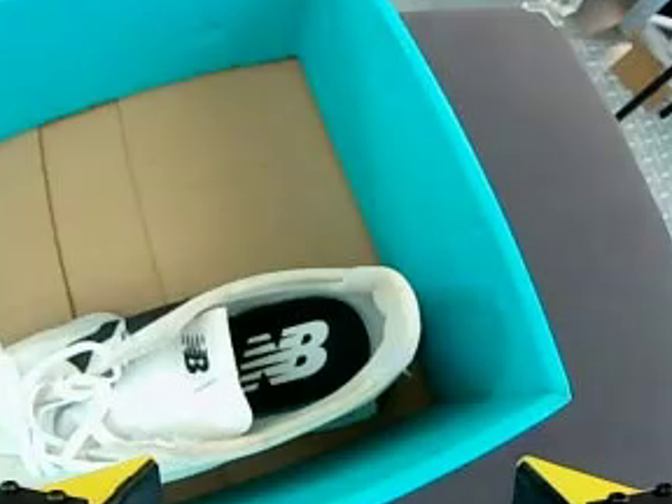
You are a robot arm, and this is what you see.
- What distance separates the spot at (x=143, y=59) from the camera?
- The camera is 307 mm from the spot at (x=143, y=59).
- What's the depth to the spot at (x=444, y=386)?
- Around 296 mm.
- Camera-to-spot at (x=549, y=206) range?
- That's 397 mm.
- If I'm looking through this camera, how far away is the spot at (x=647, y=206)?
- Estimated at 429 mm.
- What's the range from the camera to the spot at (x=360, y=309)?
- 267 mm.
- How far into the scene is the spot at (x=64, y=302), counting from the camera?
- Roughly 287 mm from the viewpoint.
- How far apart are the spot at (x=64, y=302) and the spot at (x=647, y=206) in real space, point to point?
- Just about 522 mm.
